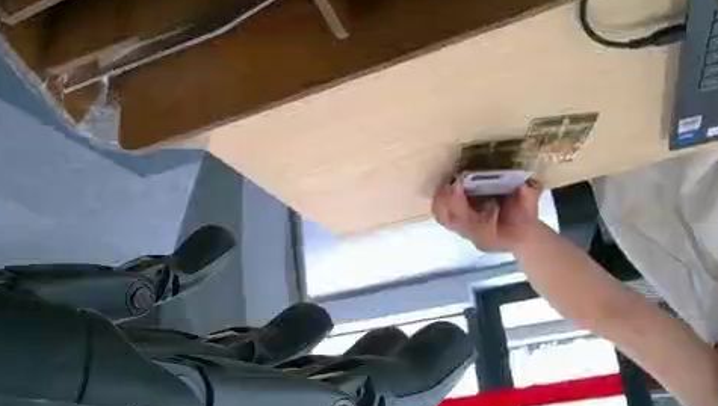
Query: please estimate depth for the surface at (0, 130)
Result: about 1.819 m
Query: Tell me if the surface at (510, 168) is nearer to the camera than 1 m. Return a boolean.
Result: true
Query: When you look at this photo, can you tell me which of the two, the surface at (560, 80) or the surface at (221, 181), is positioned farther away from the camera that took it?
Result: the surface at (221, 181)
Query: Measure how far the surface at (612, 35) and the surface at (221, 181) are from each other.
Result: about 1.180 m
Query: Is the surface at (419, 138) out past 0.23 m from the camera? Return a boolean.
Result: true
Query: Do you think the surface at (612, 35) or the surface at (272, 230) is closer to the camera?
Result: the surface at (612, 35)
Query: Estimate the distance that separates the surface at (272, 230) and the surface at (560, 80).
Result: about 1.167 m
